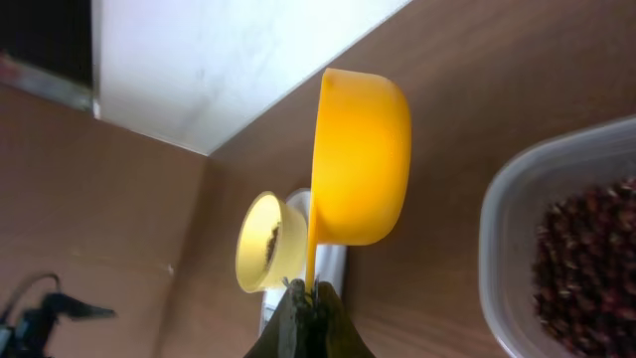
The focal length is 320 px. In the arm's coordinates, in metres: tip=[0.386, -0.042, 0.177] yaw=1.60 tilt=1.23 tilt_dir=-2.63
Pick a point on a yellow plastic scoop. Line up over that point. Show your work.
Yellow plastic scoop: at (363, 124)
Where the gripper would land: (508, 329)
Error right in the image ~ 0.020 m (as if seen from straight overhead; perspective puts the point's pixel left of the landing spot)
Error up in the image ~ 0.055 m
Image right, in the arm's axes = (cos(yaw), sin(yaw)) = (cos(1.60), sin(1.60)) = (-0.029, 1.000)
Image up, in the arm's axes = (-sin(yaw), cos(yaw)) = (-1.000, -0.029)
Move = error right * image right + error up * image up = 0.020 * (-0.029, 1.000) + 0.055 * (-1.000, -0.029) = (-0.056, 0.018) m
Target = tip + move = (0.386, -0.042) + (-0.056, 0.018) = (0.330, -0.024) m
Distance to move = sqrt((-0.056)**2 + 0.018**2) = 0.059 m
Lined up before the move (within 0.02 m)? 0.059 >= 0.02, so no
